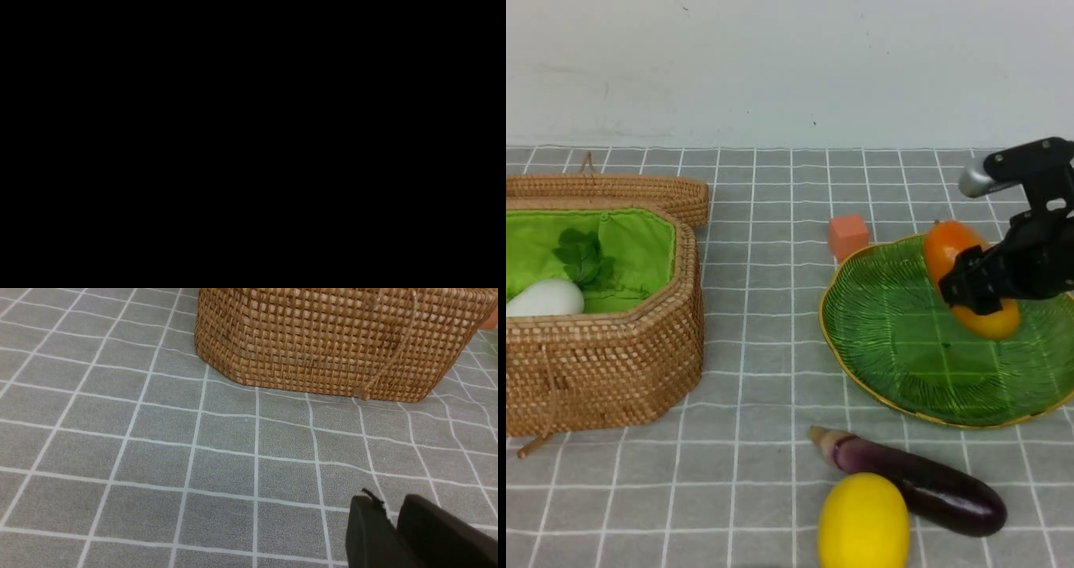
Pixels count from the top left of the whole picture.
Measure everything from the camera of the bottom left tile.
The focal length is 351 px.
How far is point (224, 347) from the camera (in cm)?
31.5
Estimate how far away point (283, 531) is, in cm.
23.4
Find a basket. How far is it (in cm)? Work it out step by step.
Pixel: (330, 338)
Endpoints: (194, 344), (466, 344)
Apparent size = 466 - 194 = 272 px
Real size ≈ 25.1 cm
Depth = focal length · real size / apparent size = 351 · 25.1 / 272 = 32.4 cm
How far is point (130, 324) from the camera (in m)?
0.367
